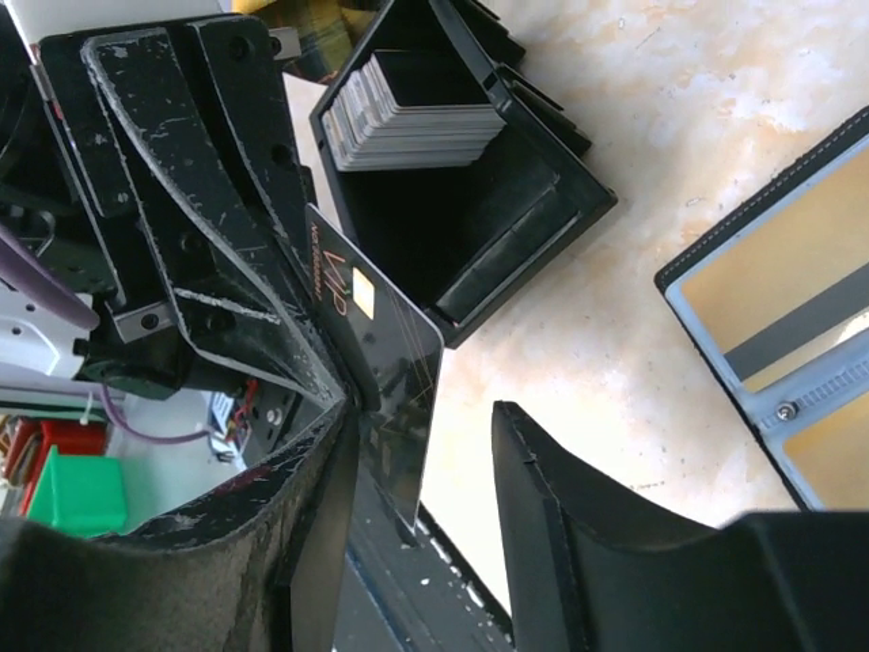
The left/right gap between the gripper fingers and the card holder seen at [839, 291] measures 5.7 inches right.
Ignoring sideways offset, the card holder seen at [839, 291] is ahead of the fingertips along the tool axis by 2.5 inches.
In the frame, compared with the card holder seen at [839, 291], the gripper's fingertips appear lower.
